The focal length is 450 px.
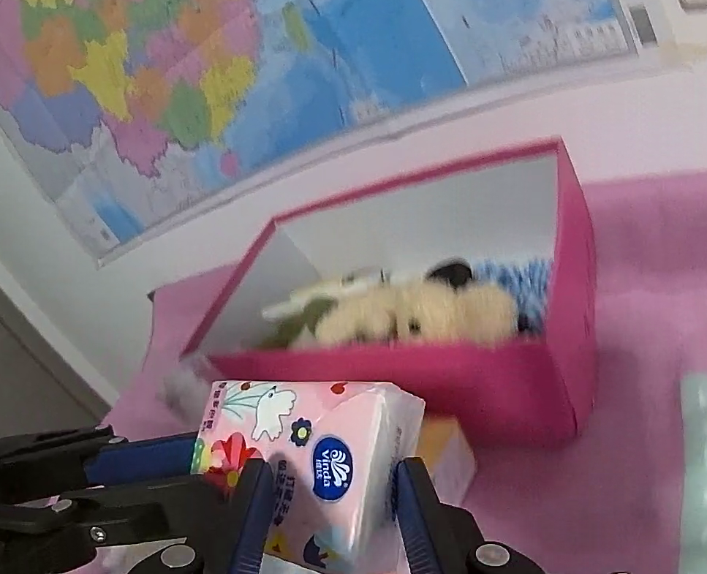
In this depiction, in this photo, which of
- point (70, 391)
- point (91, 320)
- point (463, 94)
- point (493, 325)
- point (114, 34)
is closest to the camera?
point (493, 325)

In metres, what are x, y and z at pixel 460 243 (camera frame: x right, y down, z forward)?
(0.090, -0.038, 0.373)

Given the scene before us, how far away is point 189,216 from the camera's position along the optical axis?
0.570m

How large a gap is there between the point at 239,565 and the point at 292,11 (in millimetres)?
381

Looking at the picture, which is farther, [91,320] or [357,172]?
[91,320]

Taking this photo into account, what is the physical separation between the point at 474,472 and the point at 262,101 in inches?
14.26

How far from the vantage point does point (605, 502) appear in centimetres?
18.0

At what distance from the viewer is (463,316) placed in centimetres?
19.5

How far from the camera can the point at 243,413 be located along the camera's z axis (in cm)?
13.4

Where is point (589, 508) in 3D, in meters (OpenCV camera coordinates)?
(0.120, 0.105, 0.182)

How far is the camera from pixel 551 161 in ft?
0.931

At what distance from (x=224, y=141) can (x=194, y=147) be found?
0.050 metres

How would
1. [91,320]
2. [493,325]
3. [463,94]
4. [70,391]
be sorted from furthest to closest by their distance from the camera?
[70,391]
[91,320]
[463,94]
[493,325]

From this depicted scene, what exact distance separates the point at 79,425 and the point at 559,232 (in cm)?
160.0

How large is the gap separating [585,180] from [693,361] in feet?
0.537

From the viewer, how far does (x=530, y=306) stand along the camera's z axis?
0.246m

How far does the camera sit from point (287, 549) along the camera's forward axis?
106 mm

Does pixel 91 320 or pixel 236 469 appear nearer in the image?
pixel 236 469

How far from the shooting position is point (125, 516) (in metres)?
0.102

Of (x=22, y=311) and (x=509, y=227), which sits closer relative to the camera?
(x=509, y=227)

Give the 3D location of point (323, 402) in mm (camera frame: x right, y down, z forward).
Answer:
(-8, 31, 119)

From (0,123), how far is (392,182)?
0.786 metres

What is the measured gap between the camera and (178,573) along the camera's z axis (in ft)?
0.207
